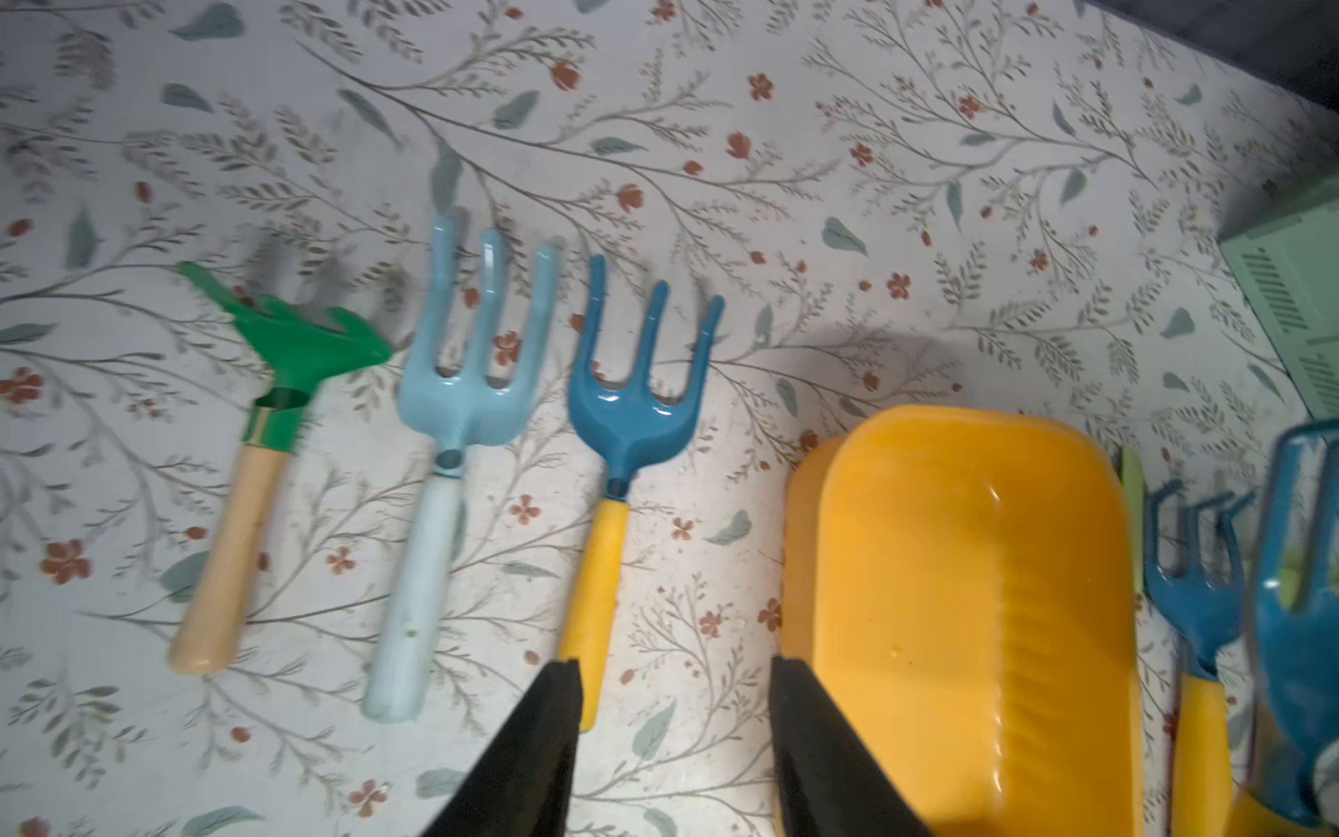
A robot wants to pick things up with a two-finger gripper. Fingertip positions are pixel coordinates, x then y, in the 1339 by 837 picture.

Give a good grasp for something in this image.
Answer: [[226, 454], [317, 490]]

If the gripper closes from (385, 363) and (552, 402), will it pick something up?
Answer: No

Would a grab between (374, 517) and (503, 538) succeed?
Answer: Yes

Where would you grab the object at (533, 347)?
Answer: [[393, 462], [508, 492]]

